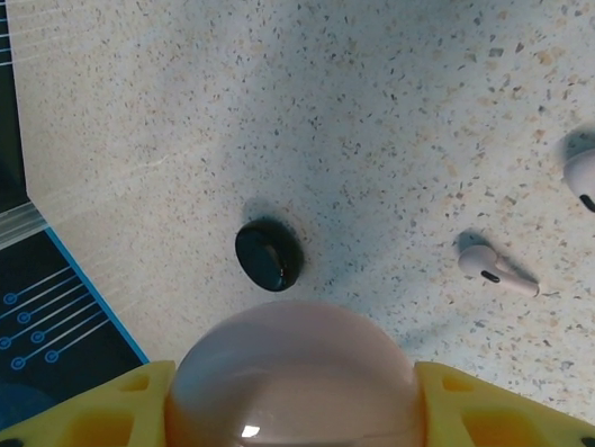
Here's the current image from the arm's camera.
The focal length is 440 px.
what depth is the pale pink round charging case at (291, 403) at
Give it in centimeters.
6.7
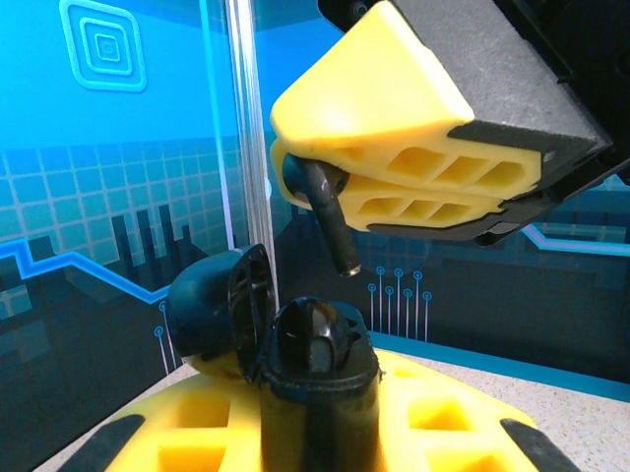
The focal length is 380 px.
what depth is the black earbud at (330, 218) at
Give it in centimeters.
8.4
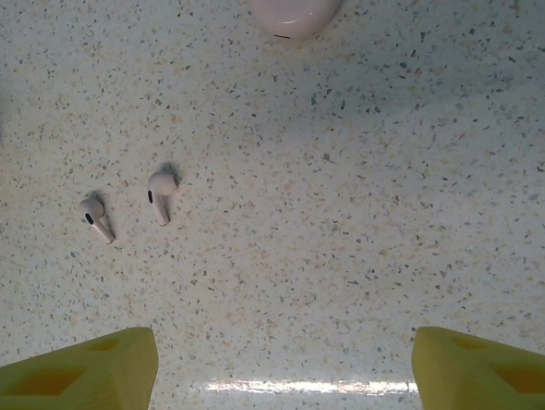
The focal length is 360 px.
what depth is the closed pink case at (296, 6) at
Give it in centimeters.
17.6
